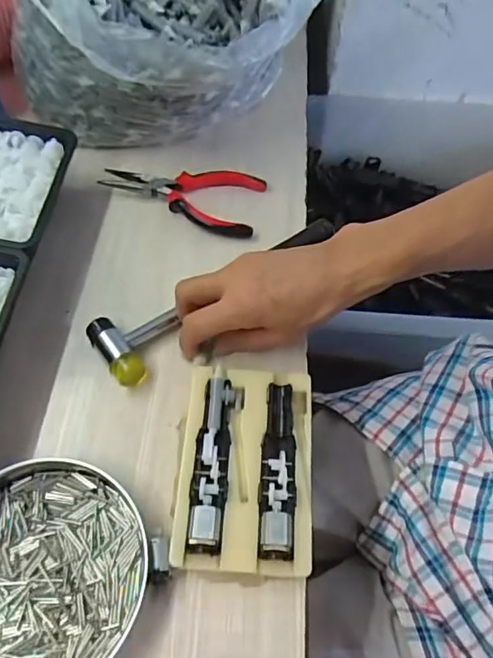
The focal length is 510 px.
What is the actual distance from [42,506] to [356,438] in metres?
0.26

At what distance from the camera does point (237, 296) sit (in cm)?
36.6

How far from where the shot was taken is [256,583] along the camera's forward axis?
13.07 inches

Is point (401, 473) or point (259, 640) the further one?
point (401, 473)

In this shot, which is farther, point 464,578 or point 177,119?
point 177,119

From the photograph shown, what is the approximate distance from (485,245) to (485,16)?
15.97 inches

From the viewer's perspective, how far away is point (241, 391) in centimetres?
37.9

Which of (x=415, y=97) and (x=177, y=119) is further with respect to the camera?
(x=415, y=97)

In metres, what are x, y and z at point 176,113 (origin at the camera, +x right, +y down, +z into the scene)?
(-0.065, -0.201, 0.467)

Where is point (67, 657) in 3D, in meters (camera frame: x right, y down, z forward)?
(-0.105, 0.193, 0.302)

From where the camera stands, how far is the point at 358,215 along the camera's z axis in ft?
2.44

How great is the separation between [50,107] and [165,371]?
0.996 feet

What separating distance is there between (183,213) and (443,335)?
30.0 cm

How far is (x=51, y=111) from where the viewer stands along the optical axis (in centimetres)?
50.8

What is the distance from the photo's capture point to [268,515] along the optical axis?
0.33 metres

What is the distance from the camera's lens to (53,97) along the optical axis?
0.49 meters

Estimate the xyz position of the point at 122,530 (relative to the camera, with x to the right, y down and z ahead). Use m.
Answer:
(-0.083, 0.134, 0.340)

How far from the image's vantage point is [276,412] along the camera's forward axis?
37.9 cm

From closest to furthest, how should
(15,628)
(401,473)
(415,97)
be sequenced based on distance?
(15,628) → (401,473) → (415,97)

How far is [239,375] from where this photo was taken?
38.6 cm

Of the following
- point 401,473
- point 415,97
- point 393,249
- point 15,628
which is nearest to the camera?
point 15,628

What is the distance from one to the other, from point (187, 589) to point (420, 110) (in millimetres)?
666

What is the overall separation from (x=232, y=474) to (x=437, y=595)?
0.607ft
